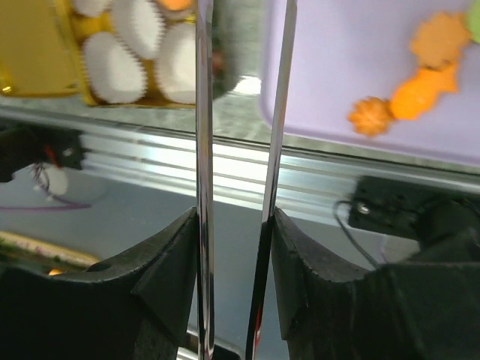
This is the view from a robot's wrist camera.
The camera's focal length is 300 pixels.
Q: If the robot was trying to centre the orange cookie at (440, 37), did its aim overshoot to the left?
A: Yes
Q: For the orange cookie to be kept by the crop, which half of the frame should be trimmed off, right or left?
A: Left
